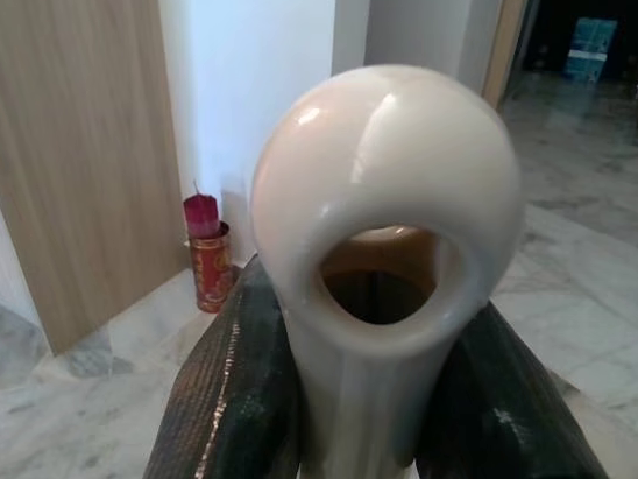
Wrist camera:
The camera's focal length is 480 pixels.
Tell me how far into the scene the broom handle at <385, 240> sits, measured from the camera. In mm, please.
Looks like 65 mm.
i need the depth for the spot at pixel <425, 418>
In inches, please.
Looks like 2.9 in.
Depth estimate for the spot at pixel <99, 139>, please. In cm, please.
Looks like 100.9 cm.
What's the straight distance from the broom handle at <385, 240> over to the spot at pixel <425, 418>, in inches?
About 1.2 in, straight-line.
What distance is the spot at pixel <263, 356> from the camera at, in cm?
I'd estimate 6.5 cm.
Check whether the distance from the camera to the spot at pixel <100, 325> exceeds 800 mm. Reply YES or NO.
YES
